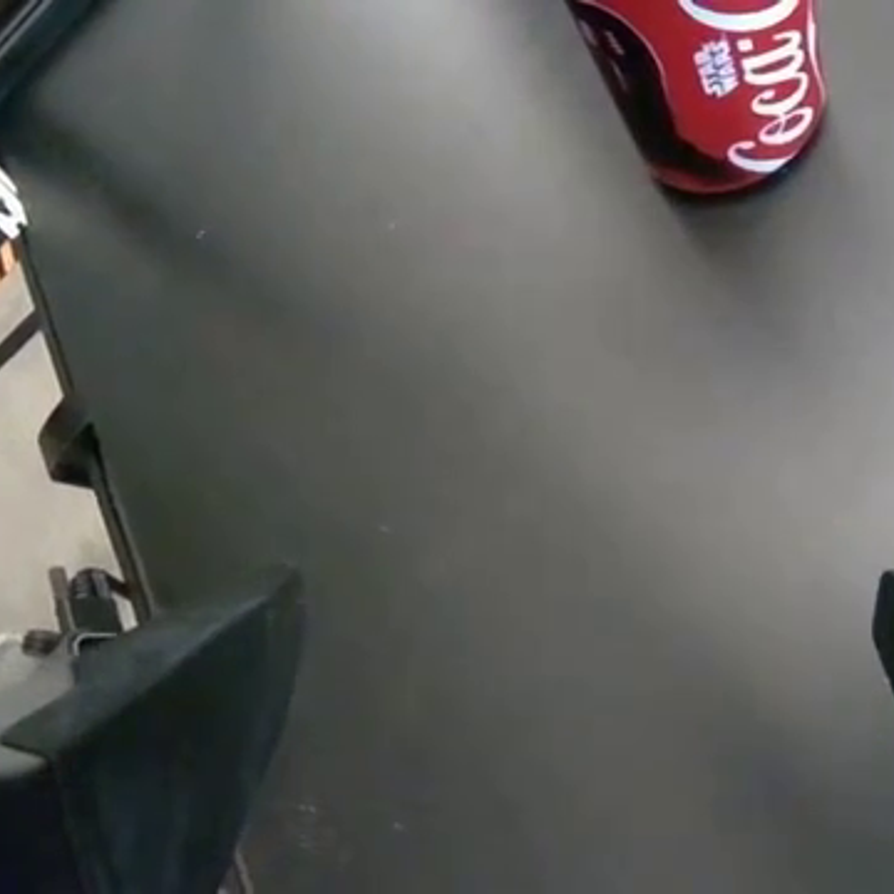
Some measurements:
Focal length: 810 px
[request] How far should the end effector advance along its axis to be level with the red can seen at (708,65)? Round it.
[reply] 6 inches from the fingertips.
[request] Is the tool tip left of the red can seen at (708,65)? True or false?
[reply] true
